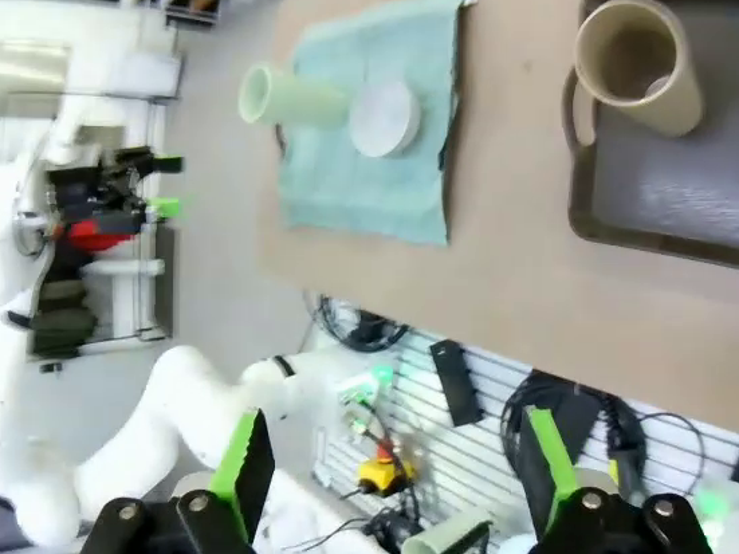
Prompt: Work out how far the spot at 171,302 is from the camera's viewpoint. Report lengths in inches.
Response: Around 133.5 inches.

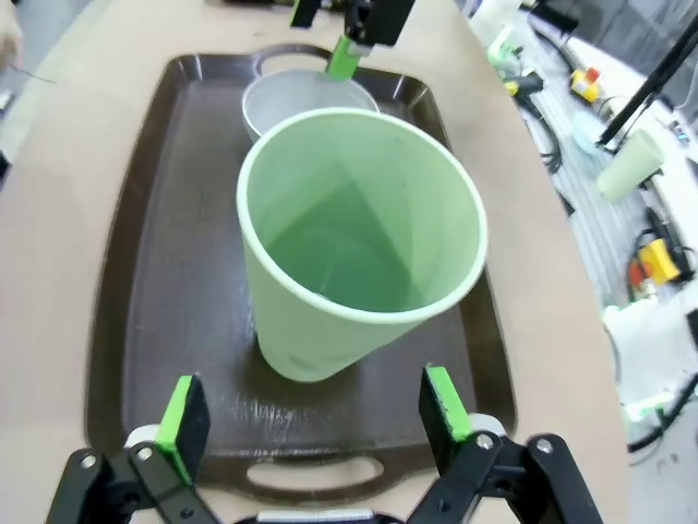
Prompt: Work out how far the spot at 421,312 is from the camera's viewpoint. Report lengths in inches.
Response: Around 4.5 inches.

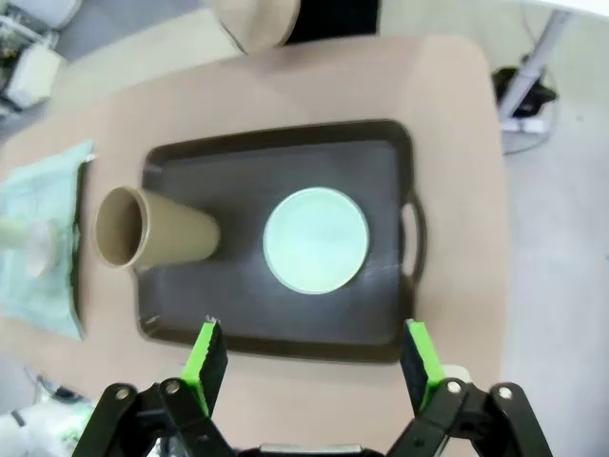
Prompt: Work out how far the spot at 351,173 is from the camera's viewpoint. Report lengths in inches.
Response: Around 16.8 inches.

